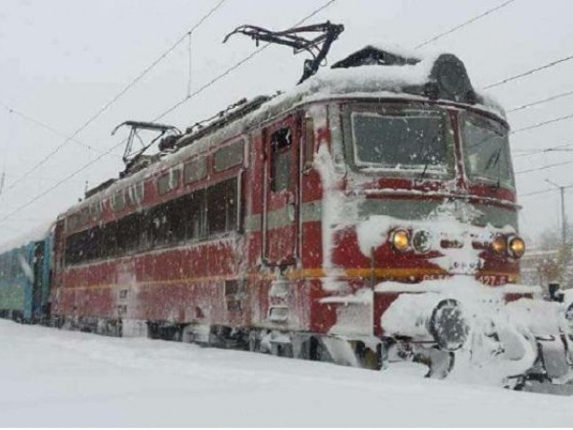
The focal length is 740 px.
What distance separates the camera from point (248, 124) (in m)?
8.66

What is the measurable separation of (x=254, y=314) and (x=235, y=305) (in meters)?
0.50

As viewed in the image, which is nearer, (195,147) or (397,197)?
(397,197)

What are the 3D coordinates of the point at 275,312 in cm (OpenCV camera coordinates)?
(-11, 102, 767)

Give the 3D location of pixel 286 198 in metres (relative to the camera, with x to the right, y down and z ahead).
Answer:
(0.00, -0.18, 7.77)

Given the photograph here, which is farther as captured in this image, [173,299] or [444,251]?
[173,299]

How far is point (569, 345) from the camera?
8.23m

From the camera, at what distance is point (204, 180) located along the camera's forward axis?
9.69 m

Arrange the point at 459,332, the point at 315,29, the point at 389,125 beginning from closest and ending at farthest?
the point at 459,332
the point at 389,125
the point at 315,29

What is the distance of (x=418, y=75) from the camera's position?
756 cm

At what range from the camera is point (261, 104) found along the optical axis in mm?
9188

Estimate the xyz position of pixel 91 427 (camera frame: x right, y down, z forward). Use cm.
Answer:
(-88, 96, 331)

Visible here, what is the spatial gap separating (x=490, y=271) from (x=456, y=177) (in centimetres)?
100

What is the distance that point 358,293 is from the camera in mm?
6832

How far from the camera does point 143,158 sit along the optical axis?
46.8 ft

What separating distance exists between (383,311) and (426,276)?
0.62 m

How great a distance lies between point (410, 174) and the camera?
7242 millimetres

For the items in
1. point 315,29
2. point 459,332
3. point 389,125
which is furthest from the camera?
point 315,29

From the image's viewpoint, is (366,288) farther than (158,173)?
No

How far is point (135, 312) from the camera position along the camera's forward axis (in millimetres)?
12234

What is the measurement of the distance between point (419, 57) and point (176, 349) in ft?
13.6

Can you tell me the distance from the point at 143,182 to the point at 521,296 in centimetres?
683

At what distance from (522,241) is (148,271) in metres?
6.04
